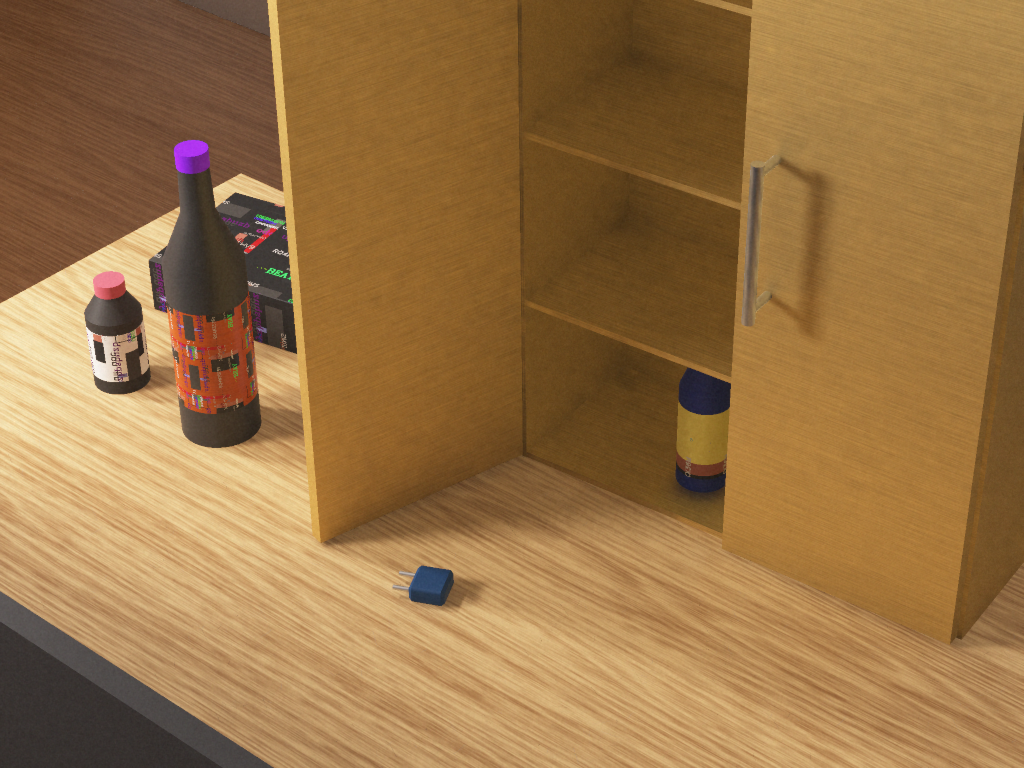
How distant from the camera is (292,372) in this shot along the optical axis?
2.16 metres

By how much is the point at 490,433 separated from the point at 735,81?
390 millimetres

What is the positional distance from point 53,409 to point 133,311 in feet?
0.41

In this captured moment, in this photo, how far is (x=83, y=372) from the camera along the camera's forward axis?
2161mm

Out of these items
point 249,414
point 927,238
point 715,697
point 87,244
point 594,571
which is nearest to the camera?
point 927,238

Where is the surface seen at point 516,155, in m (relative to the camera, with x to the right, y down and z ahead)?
(0.004, -0.194, 1.851)

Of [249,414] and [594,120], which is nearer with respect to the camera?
[594,120]

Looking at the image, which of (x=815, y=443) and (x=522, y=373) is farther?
(x=522, y=373)

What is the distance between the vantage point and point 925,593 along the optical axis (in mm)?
1803

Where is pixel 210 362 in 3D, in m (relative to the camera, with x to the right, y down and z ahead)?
(-0.277, -0.020, 2.000)

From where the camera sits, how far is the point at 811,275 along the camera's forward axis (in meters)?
1.71

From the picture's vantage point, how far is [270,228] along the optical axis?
2.26 m

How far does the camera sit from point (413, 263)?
6.037 ft

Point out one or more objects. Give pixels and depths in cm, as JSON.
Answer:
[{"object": "charger", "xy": [428, 585], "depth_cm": 186.5}]

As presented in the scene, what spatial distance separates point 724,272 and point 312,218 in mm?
416

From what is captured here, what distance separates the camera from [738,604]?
6.117 ft

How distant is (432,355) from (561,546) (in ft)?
0.67

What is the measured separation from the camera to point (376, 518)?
1962 millimetres
